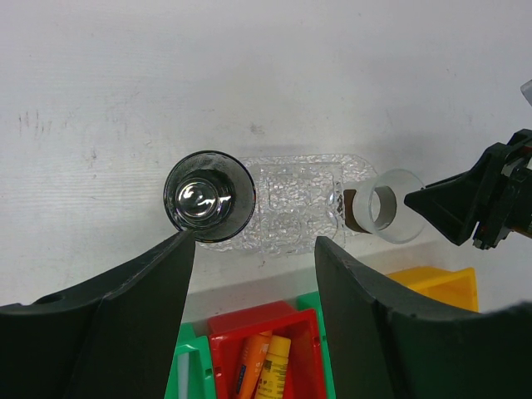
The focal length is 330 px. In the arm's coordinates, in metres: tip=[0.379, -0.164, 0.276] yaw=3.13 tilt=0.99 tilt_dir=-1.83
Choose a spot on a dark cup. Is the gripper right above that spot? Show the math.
Dark cup: at (209, 194)
Going straight down, the gripper lands at: (199, 231)
Offset right in the picture ≈ 0.021 m
Offset up in the picture ≈ 0.039 m
Picture right, in the arm's axes = (cos(yaw), sin(yaw)) = (cos(3.13), sin(3.13)) = (-1.000, 0.012)
Picture up, in the arm's axes = (-sin(yaw), cos(yaw)) = (-0.012, -1.000)
Move = offset right × picture right + offset up × picture up = 0.021 × (-1.000, 0.012) + 0.039 × (-0.012, -1.000) = (-0.021, -0.039) m
Target = tip + move = (0.379, -0.164) + (-0.021, -0.039) = (0.358, -0.203) m
Distance to move = √((-0.021)² + (-0.039)²) = 0.044 m
Lined up (within 0.02 m)? 0.044 ≥ 0.02, so no
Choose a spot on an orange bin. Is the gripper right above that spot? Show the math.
Orange bin: at (453, 288)
Going straight down, the gripper lands at: (199, 231)
Offset right in the picture ≈ 0.366 m
Offset up in the picture ≈ -0.085 m
Picture right, in the arm's axes = (cos(yaw), sin(yaw)) = (cos(3.13), sin(3.13)) = (-1.000, 0.012)
Picture up, in the arm's axes = (-sin(yaw), cos(yaw)) = (-0.012, -1.000)
Move = offset right × picture right + offset up × picture up = 0.366 × (-1.000, 0.012) + (-0.085) × (-0.012, -1.000) = (-0.365, 0.089) m
Target = tip + move = (0.379, -0.164) + (-0.365, 0.089) = (0.014, -0.075) m
Distance to move = √((-0.365)² + 0.089²) = 0.376 m
Lined up (within 0.02 m)? 0.376 ≥ 0.02, so no
